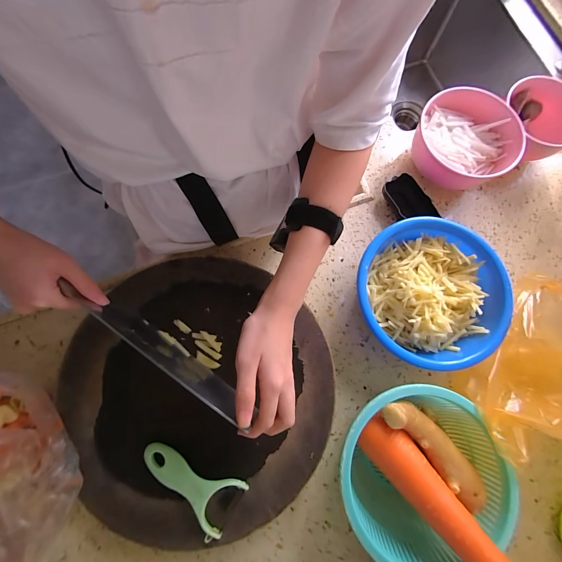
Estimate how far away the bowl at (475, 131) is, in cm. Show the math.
Edges: (412, 141), (526, 141)
True size ≈ 18.4 cm
Apparent size = 526 − 412 = 114 px
Focal length ≈ 270 px
Distance = focal length × true size ÷ apparent size = 270 × 18.4 ÷ 114 = 43.6 cm
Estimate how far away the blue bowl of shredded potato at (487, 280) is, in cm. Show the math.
Edges: (357, 294), (513, 294)
True size ≈ 21.9 cm
Apparent size = 513 − 357 = 156 px
Distance = focal length × true size ÷ apparent size = 270 × 21.9 ÷ 156 = 37.9 cm
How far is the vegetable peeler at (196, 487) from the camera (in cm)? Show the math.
Edges: (156, 442), (242, 491)
True size ≈ 11.1 cm
Apparent size = √((242 − 156)² + (491 − 442)²) = 99 px
Distance = focal length × true size ÷ apparent size = 270 × 11.1 ÷ 99 = 30.3 cm
